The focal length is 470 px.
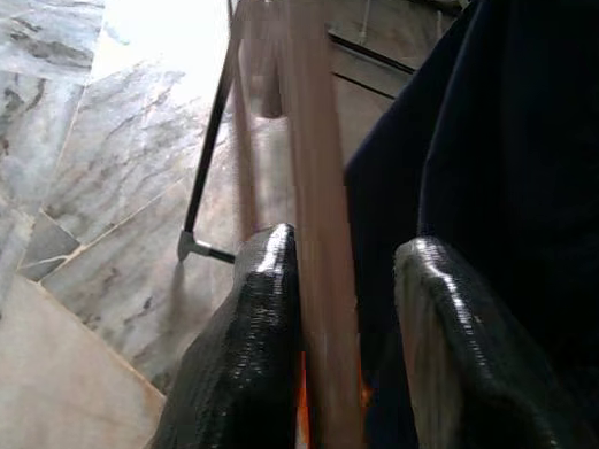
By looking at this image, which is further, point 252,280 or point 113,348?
point 113,348

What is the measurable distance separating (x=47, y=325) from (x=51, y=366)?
6.7 centimetres

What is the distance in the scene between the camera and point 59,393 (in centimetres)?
69.9

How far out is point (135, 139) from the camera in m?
0.97

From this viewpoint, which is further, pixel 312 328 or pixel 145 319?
pixel 145 319

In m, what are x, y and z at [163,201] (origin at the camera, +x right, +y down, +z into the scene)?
(-0.260, -0.044, 0.913)

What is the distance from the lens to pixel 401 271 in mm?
86

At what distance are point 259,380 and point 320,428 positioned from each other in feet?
0.05

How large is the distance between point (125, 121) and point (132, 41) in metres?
0.25

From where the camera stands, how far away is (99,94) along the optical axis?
101.0 centimetres

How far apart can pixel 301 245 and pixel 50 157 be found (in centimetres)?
95.6

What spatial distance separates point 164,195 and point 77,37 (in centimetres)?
46.4

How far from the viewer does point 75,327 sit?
29.64 inches

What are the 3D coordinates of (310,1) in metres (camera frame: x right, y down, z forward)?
(0.002, -0.041, 0.086)

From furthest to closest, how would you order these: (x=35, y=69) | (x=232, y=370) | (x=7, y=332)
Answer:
(x=35, y=69) > (x=7, y=332) > (x=232, y=370)

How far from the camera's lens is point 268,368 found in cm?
6.4

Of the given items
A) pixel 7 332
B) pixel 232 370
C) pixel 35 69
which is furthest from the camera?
pixel 35 69

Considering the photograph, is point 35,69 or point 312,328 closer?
point 312,328

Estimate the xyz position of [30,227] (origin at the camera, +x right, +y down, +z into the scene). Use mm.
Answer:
(-462, 6, 821)

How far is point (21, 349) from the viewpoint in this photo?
0.72m

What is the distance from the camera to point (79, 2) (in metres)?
1.14

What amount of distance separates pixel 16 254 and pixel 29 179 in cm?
15.2

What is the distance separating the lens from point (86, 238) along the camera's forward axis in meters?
0.84
